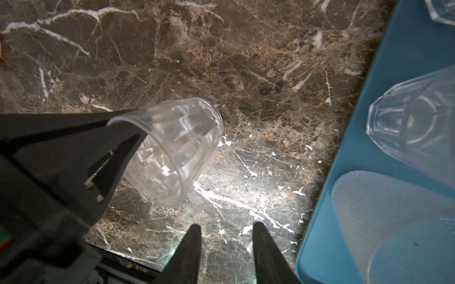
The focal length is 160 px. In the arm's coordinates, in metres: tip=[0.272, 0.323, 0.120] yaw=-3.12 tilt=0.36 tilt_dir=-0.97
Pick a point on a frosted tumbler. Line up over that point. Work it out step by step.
Frosted tumbler: pixel (410, 124)
Spot straight below the gripper: (244, 169)
Gap right in the picture ≈ 0.117 m
Gap up in the picture ≈ 0.058 m
Picture right, in the arm's axes = (cos(yaw), sin(yaw)) = (cos(-3.12), sin(-3.12)) = (-1.000, -0.022)
Picture up, in the arm's axes = (-sin(yaw), cos(yaw)) = (0.022, -1.000)
Move = gap right × picture right + gap up × picture up = 0.117 × (-1.000, -0.022) + 0.058 × (0.022, -1.000) = (-0.116, -0.061) m
Goal = tip + move = (0.272, 0.323) + (-0.116, -0.061) = (0.156, 0.262) m
Distance to move = √((-0.116)² + (-0.061)²) = 0.131 m
Lined up before moving (within 0.02 m)? 0.131 ≥ 0.02, so no
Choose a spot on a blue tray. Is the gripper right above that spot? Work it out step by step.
Blue tray: pixel (411, 34)
Spot straight below the gripper: (244, 169)
Gap right in the picture ≈ 0.148 m
Gap up in the picture ≈ 0.132 m
Picture right, in the arm's axes = (cos(yaw), sin(yaw)) = (cos(-3.12), sin(-3.12)) = (-1.000, -0.022)
Picture up, in the arm's axes = (-sin(yaw), cos(yaw)) = (0.022, -1.000)
Move = gap right × picture right + gap up × picture up = 0.148 × (-1.000, -0.022) + 0.132 × (0.022, -1.000) = (-0.145, -0.135) m
Goal = tip + move = (0.272, 0.323) + (-0.145, -0.135) = (0.127, 0.188) m
Distance to move = √((-0.145)² + (-0.135)²) = 0.198 m
Lined up (within 0.02 m)? 0.198 ≥ 0.02, so no
